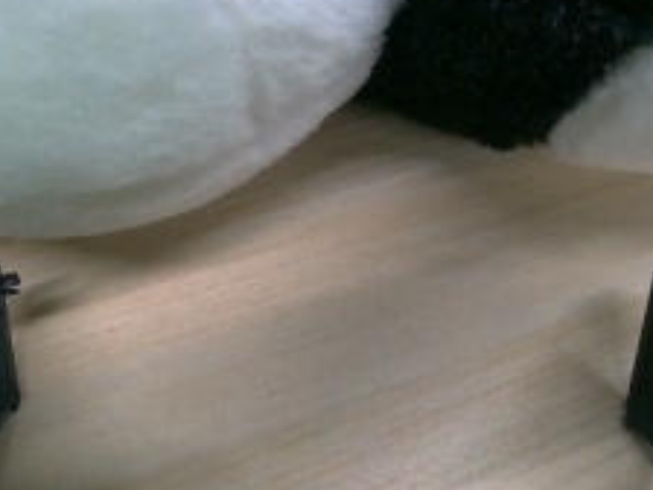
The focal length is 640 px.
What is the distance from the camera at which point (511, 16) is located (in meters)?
0.071

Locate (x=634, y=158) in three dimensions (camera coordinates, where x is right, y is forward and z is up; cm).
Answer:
(4.0, 8.8, 1.1)

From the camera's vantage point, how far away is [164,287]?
108mm

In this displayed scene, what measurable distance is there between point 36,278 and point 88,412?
2.6 centimetres

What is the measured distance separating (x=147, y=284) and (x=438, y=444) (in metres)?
0.055

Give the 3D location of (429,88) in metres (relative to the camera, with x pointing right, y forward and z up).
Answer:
(0.014, 0.088, 0.021)

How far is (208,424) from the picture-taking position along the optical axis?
98 millimetres

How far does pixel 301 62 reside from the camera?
65 mm

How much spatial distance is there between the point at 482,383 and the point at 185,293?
0.171ft

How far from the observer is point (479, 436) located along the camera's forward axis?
0.335 ft

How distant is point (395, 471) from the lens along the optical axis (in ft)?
0.322

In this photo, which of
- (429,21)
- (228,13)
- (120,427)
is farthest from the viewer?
(120,427)

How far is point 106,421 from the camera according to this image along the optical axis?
0.097 metres

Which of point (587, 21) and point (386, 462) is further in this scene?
point (386, 462)

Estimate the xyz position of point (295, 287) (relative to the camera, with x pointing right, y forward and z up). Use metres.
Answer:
(-0.006, 0.111, -0.007)

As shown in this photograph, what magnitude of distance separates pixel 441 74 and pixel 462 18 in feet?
0.034

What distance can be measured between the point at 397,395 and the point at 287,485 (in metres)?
0.023

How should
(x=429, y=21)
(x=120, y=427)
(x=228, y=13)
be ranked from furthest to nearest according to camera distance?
(x=120, y=427), (x=429, y=21), (x=228, y=13)

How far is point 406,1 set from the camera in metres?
0.075

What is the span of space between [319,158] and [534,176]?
0.137ft

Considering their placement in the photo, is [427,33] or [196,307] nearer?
[427,33]

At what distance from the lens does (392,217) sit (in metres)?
0.120

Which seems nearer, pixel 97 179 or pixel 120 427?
pixel 97 179
